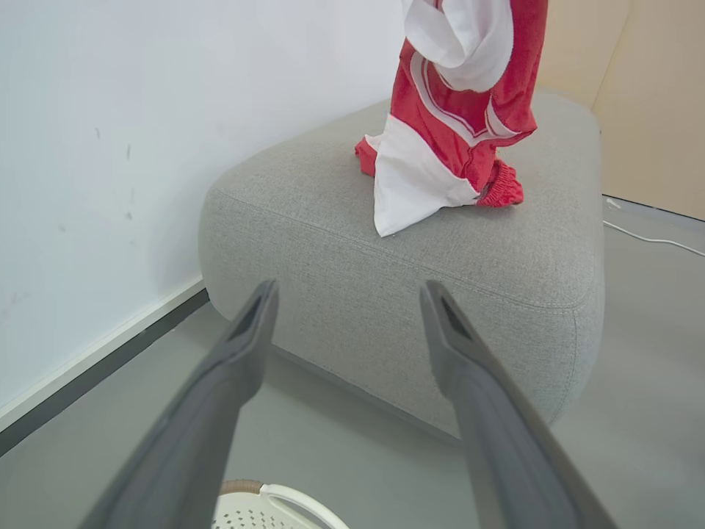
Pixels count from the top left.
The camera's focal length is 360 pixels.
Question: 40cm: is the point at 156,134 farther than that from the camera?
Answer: yes

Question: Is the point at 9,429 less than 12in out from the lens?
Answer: no

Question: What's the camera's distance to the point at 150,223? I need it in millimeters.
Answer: 576mm

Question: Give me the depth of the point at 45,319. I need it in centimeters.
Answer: 46.7cm

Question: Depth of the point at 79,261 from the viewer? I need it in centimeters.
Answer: 49.0cm

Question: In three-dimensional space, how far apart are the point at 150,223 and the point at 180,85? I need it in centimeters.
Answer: 22.6cm

